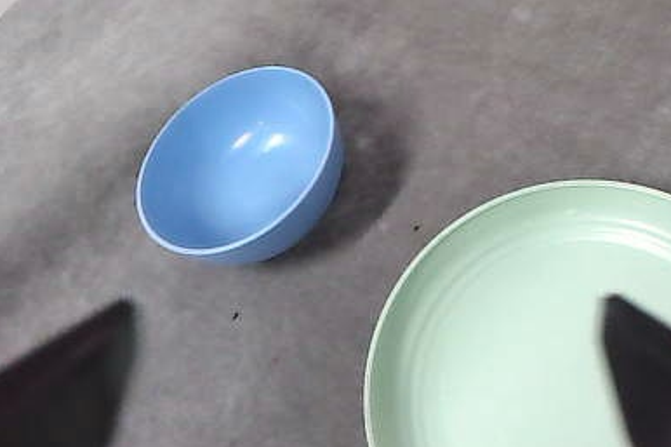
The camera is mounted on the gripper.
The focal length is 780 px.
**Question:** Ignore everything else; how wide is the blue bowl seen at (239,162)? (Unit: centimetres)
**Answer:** Roughly 13.1 cm.

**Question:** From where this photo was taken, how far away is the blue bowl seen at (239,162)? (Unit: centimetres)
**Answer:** 52.8 cm from the camera.

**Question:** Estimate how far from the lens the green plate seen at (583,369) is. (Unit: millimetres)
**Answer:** The green plate seen at (583,369) sits about 375 mm away.

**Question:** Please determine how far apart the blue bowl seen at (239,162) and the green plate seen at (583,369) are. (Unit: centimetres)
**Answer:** Close to 26.1 cm.

